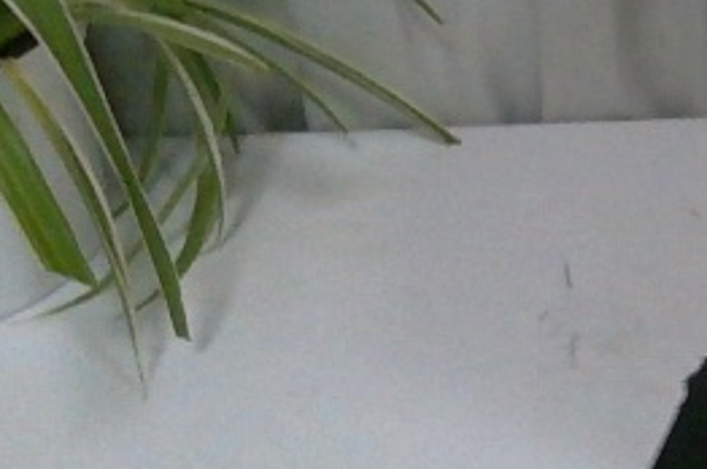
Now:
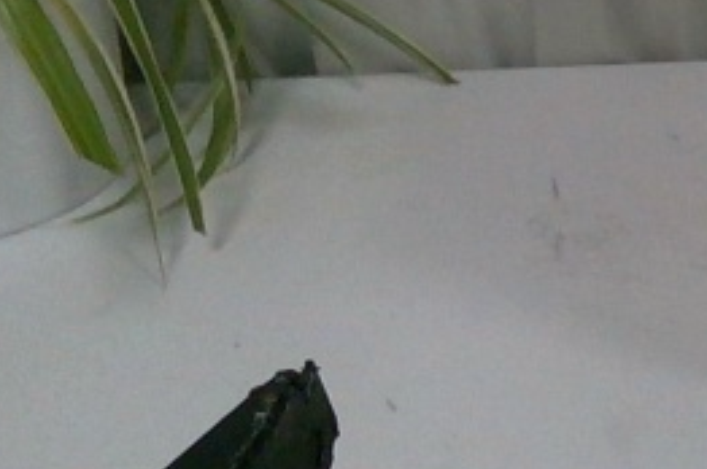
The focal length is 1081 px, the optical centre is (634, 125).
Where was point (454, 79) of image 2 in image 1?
[455, 138]
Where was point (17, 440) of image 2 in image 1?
out of view
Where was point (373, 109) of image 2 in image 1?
[369, 173]
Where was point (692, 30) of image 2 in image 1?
out of view
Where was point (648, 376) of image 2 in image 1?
out of view
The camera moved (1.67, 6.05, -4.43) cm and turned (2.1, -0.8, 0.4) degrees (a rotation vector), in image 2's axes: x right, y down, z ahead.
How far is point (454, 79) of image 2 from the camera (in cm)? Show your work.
In image 1: (455, 138)
Lens distortion: small
With the camera's turn undone = (455, 138) rotated by (-2.1, 0.8, -0.4) degrees = (471, 179)
Shift in y = 179 - 79 = 100 px
Pixels from centre = 179 - 125 = 54 px
Depth = (focal length × move down - pixels from centre × move ahead) / shift = (1081 × 6.05 - 54 × (-4.43)) / 100 = (6540.05 - (-239.22)) / 100 = 6779.27 / 100 = 67.8 cm
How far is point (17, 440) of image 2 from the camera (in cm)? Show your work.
In image 1: out of view, so can't triangulate
Depth by eye ≈ 43.3 cm
